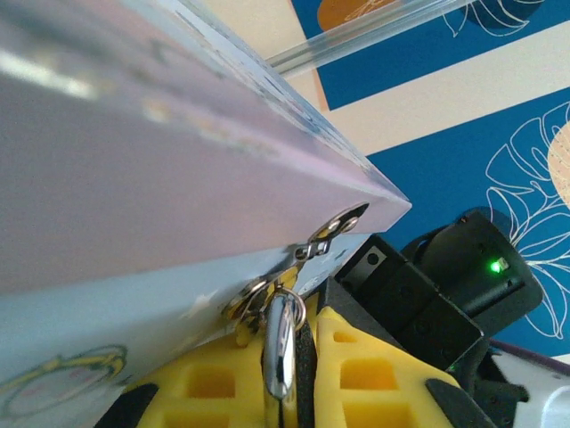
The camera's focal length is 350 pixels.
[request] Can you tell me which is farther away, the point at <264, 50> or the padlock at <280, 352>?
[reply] the point at <264, 50>
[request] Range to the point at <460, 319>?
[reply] 150 millimeters
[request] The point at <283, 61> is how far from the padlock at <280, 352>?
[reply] 721 millimeters
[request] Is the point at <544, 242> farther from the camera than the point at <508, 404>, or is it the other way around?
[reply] the point at <544, 242>
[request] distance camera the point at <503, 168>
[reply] 608 millimeters
